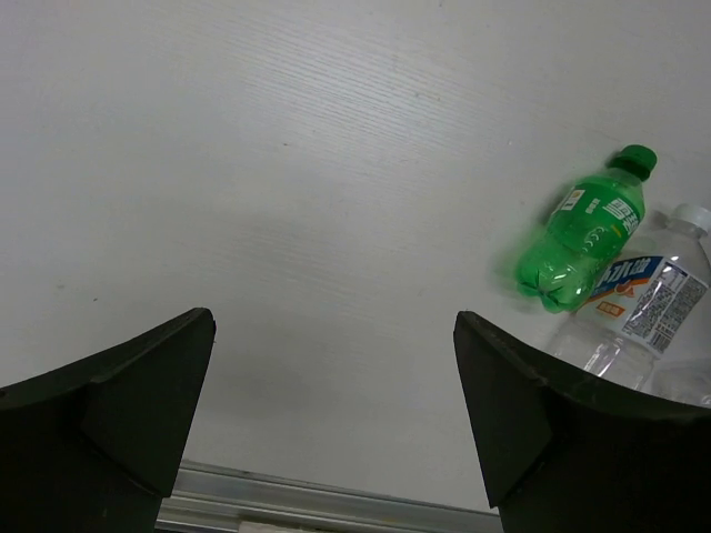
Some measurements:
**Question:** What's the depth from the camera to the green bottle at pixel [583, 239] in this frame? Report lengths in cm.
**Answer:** 33.9

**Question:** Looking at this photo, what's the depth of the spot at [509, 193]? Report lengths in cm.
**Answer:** 38.2

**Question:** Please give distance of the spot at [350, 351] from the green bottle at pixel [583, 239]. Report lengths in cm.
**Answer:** 21.3

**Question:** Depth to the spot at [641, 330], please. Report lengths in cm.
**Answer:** 35.1

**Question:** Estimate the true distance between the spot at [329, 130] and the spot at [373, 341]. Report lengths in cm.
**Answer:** 18.6

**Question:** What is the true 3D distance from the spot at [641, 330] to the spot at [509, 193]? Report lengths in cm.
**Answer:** 15.4

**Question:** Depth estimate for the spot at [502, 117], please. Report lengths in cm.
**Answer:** 36.9

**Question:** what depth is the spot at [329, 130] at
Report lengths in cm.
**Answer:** 35.5

